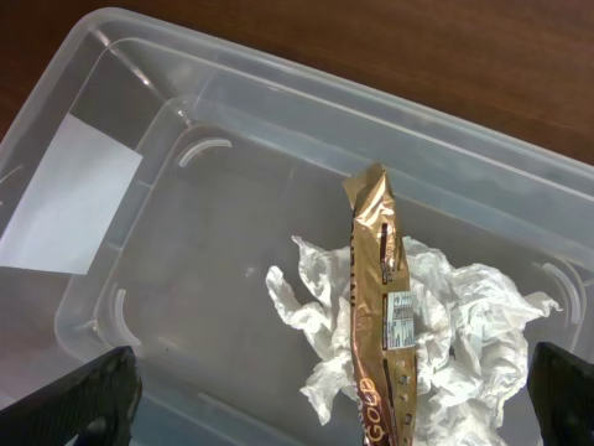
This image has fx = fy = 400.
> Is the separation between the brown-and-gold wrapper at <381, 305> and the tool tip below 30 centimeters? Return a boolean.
true
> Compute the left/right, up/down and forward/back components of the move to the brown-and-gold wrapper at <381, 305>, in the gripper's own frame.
Shift 2 centimeters right, 6 centimeters down and 10 centimeters forward.
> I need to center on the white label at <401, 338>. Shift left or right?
My answer: right.
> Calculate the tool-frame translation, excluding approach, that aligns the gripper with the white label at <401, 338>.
The in-plane displacement from the gripper axis to the white label at <401, 338> amounts to 3 centimeters right and 8 centimeters down.
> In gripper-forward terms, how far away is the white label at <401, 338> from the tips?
Looks like 9 centimeters.
